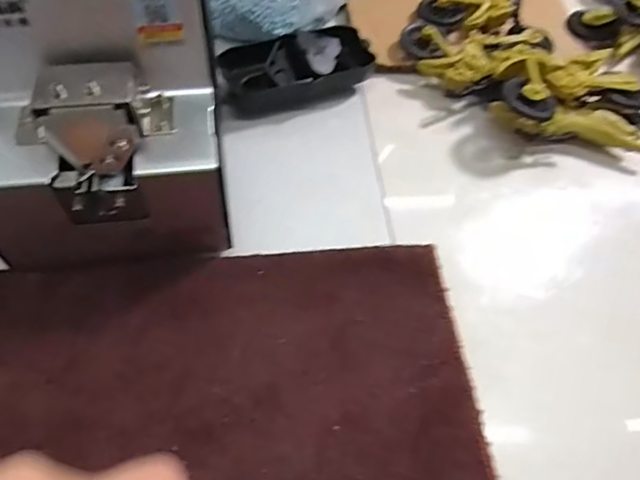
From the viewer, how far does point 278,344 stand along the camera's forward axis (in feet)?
0.851

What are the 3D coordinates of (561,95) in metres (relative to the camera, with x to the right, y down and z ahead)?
(0.166, -0.100, 0.346)

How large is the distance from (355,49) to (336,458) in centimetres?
28.6

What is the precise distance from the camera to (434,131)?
36.0cm

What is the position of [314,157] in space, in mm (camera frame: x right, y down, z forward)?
(-4, -58, 344)

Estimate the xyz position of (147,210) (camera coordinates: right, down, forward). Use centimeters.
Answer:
(-8.7, -1.5, 24.2)

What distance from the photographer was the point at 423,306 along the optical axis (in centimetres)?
27.3

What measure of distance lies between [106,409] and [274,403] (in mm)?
83

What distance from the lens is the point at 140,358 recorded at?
25.0 cm

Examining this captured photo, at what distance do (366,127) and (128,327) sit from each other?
214 millimetres

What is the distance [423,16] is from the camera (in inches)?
15.98

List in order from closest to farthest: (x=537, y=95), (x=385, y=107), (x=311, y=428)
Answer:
1. (x=311, y=428)
2. (x=537, y=95)
3. (x=385, y=107)

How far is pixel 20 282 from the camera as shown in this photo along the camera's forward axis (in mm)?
263

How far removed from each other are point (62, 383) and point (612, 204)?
37.4cm

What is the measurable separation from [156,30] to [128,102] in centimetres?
3.6

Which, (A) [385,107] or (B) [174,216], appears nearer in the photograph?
(B) [174,216]

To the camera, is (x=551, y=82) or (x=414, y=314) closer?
(x=414, y=314)

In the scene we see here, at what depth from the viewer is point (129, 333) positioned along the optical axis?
25.7 cm

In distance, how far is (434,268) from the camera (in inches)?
11.29

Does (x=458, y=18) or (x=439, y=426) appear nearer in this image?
(x=439, y=426)

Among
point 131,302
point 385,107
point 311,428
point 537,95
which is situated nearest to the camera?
point 311,428

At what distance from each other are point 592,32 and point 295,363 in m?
0.376

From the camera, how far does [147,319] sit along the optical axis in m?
0.263
